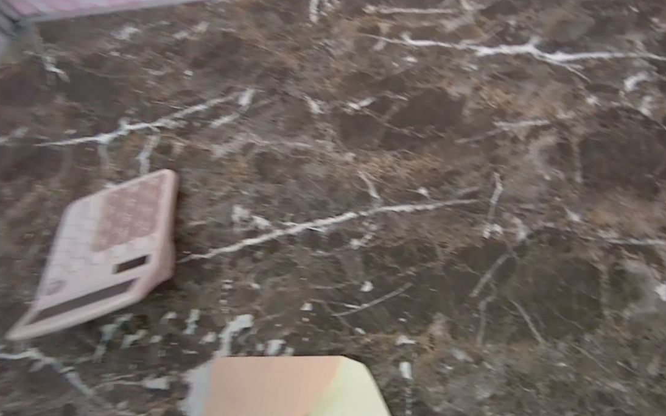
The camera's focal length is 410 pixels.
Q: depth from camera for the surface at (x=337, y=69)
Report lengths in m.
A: About 0.442 metres.
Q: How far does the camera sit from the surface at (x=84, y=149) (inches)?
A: About 21.0 inches.
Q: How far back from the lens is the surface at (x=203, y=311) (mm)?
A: About 381 millimetres.
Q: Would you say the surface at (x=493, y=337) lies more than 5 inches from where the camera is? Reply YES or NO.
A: YES.
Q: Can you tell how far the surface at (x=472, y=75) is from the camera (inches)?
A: About 14.8 inches.
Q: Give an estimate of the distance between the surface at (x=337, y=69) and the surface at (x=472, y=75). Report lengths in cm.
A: About 14.3 centimetres.
